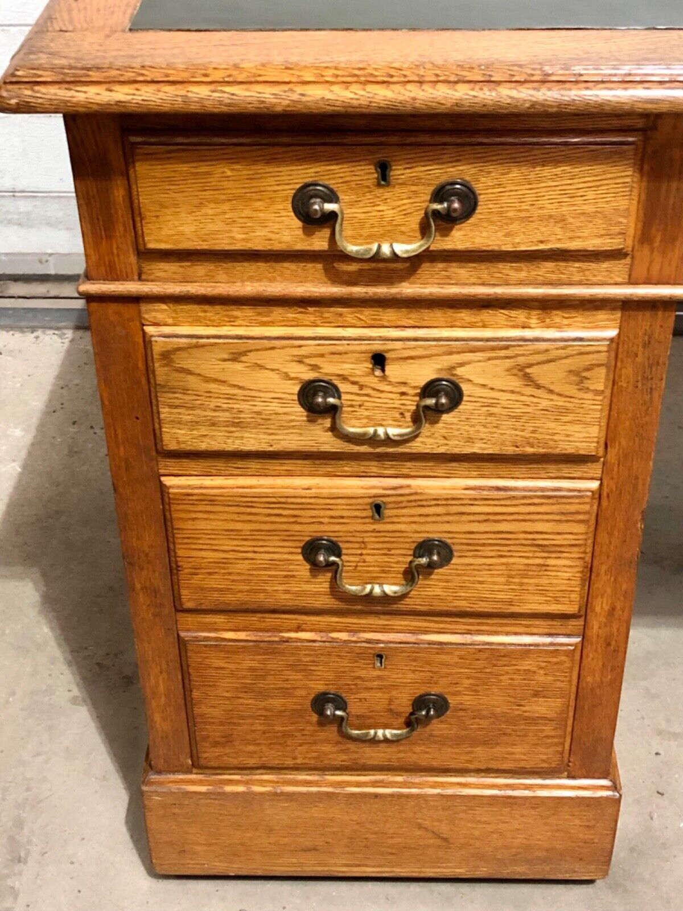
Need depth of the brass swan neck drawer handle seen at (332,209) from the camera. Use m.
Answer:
1.071 metres
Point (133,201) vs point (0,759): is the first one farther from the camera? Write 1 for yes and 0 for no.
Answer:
0
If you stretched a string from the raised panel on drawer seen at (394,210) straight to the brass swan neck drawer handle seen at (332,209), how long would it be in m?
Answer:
0.041 metres
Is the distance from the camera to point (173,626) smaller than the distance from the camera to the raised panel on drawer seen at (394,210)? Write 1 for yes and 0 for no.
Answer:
0
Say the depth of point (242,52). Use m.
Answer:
1.054 metres
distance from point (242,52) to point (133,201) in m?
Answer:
0.121 metres
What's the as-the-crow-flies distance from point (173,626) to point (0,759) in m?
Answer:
0.332 metres
